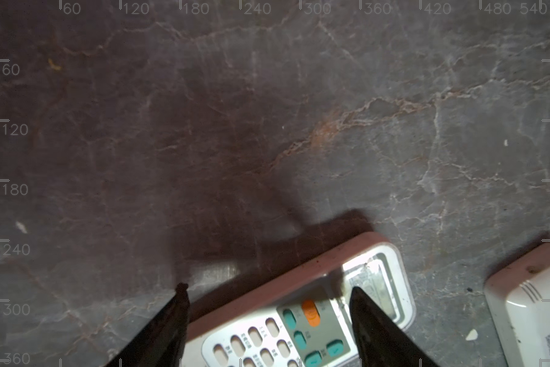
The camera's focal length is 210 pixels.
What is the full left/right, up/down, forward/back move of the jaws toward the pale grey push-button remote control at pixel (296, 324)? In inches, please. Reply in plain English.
0.6 inches to the right, 0.7 inches down and 0.1 inches forward from the fingertips.

